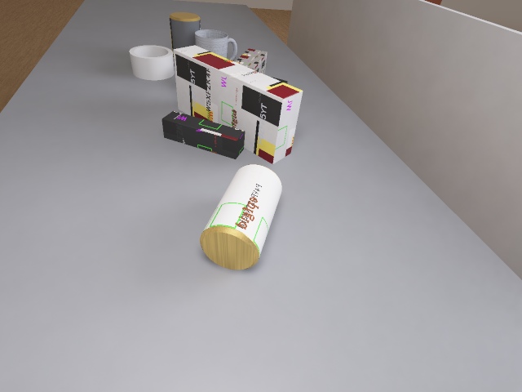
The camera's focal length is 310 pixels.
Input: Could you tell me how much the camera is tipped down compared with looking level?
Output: 41 deg.
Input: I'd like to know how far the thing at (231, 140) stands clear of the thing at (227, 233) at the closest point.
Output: 90 millimeters.
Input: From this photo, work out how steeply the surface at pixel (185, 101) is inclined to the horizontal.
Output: 90 deg.
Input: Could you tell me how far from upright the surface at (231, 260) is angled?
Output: 0 deg.
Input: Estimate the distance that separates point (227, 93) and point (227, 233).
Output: 284 millimeters.
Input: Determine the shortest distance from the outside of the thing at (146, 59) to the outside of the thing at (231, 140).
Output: 229 millimeters.
